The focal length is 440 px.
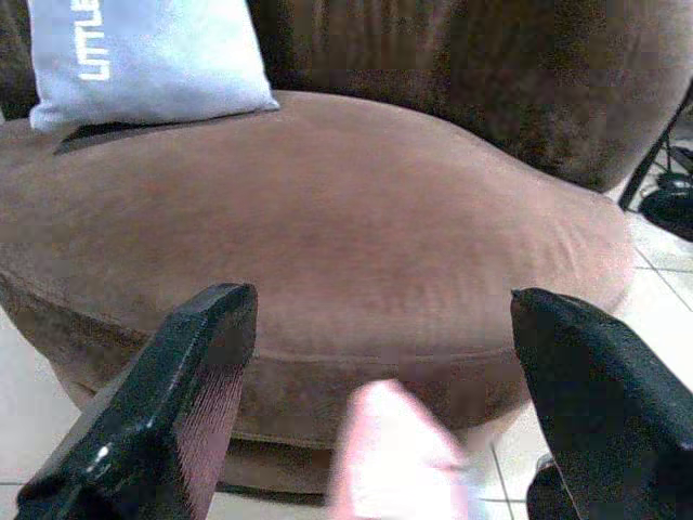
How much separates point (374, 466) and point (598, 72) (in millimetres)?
503

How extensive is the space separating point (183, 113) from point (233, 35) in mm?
108

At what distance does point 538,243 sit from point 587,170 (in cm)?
21.3

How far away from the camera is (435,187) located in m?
0.45

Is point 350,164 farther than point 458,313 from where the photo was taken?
Yes

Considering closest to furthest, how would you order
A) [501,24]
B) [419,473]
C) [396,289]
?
[419,473], [396,289], [501,24]

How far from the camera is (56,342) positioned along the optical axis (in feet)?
1.33

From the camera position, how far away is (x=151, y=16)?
43.2 centimetres

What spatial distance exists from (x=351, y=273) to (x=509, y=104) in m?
0.41

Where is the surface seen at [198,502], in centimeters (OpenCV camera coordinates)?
(-2.5, 3.8, 7.1)

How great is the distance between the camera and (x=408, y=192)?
43.5 centimetres

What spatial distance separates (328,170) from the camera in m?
0.44

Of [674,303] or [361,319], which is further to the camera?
[674,303]

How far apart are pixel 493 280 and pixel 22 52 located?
0.57 m

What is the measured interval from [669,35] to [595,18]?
7.9cm

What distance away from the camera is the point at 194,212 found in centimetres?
37.9

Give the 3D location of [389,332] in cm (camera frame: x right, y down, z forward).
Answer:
(2.7, 5.4, 34.9)

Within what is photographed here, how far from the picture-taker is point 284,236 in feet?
1.22

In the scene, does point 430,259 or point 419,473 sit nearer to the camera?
point 419,473

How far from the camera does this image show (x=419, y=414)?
32.9 centimetres

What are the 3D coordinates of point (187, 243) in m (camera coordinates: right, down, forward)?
(-0.137, -0.017, 0.360)

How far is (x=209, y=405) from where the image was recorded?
0.07m

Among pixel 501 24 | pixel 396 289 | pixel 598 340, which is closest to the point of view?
pixel 598 340
